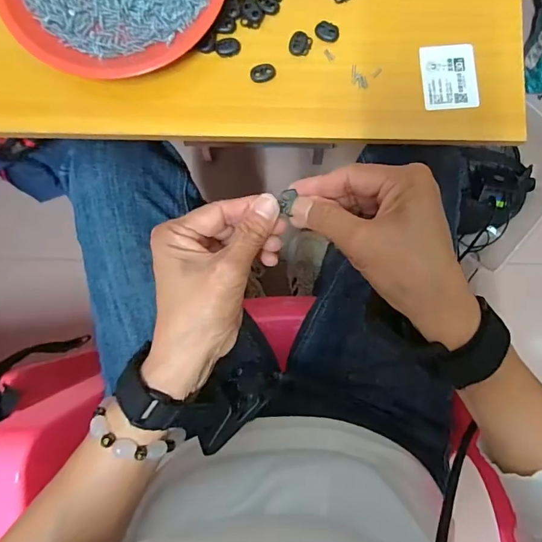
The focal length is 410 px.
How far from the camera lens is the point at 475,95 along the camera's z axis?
336 millimetres

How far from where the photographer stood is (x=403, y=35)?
1.135 feet

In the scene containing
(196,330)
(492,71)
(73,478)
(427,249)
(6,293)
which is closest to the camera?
(427,249)

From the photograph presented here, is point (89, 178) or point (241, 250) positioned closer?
point (241, 250)

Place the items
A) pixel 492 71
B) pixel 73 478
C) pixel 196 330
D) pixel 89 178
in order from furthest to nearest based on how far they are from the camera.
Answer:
pixel 89 178 > pixel 492 71 > pixel 73 478 > pixel 196 330

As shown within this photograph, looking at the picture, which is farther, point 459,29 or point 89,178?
point 89,178

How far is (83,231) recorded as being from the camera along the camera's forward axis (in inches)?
17.58

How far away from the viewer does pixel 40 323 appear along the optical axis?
3.202ft

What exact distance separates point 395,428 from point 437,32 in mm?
383

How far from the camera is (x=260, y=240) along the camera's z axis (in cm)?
27.0

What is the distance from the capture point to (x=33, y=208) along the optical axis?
96.3cm

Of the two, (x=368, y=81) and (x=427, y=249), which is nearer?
(x=427, y=249)

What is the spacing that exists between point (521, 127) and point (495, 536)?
14.64 inches

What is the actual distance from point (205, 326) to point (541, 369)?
1170 millimetres

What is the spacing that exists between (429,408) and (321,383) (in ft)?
0.37

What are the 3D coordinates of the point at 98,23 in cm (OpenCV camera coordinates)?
(-14.7, -21.9, 36.6)

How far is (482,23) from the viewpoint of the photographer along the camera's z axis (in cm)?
33.5

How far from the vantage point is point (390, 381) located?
42.5 cm

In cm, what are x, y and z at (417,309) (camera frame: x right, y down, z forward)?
(8.3, 2.0, 22.3)

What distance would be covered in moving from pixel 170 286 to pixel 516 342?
46.75 inches

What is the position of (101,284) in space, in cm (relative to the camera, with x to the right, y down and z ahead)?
(-16.6, 0.9, 44.8)

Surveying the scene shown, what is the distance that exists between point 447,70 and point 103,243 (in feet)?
1.21

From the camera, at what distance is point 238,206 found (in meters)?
0.27
